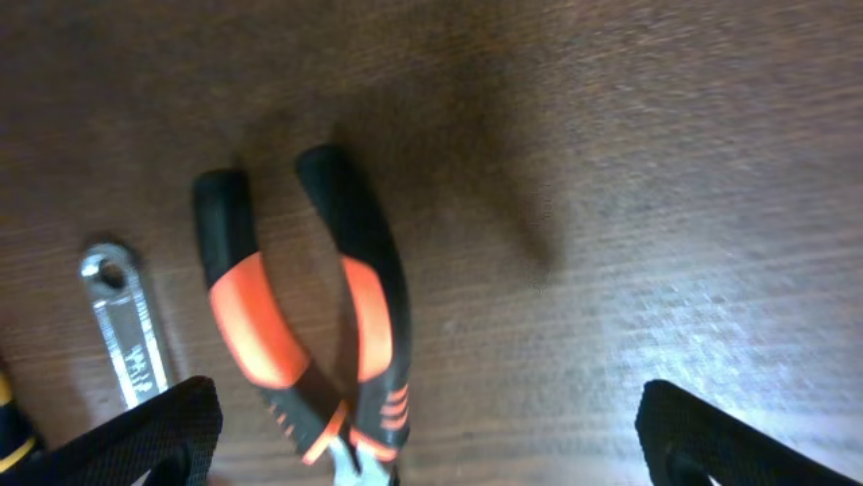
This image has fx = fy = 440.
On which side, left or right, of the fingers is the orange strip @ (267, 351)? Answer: It's left for the orange strip @ (267, 351).
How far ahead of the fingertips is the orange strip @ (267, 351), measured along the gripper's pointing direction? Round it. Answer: 3 cm ahead.
